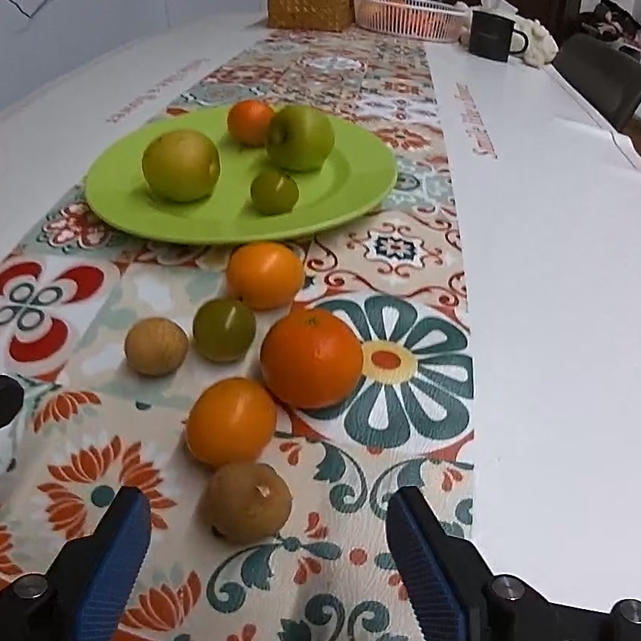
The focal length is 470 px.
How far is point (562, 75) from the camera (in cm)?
69.1
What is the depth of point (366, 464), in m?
0.180
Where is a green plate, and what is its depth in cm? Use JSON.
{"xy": [369, 171], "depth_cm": 30.0}
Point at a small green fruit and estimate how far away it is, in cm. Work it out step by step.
Pixel: (273, 191)
Endpoints: (250, 192), (299, 192)
Span in the image = 299 - 250 = 49 px
Real span: about 2.9 cm
Distance = focal length * real span / span in the image = 470 * 2.9 / 49 = 27.8 cm
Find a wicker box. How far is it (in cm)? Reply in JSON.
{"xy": [309, 7], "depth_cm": 73.0}
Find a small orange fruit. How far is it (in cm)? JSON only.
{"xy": [249, 121], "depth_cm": 32.5}
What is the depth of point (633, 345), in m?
0.219
